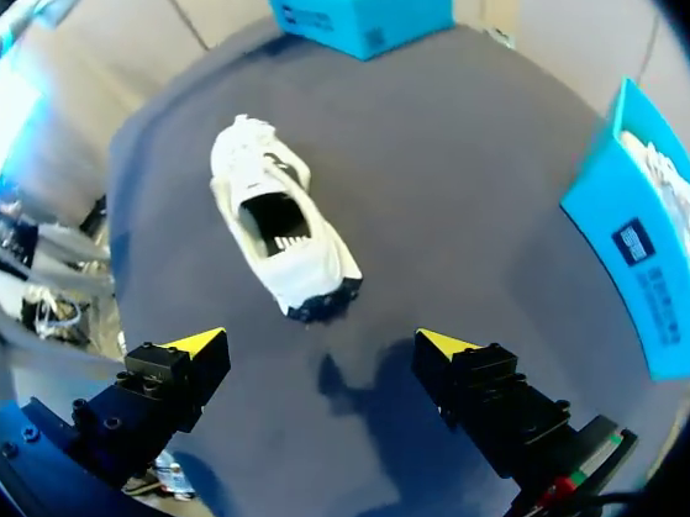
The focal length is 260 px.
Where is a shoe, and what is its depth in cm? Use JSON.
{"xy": [325, 265], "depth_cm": 19.6}
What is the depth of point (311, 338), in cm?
26.1
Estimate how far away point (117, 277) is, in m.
0.378
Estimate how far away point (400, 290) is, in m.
0.257
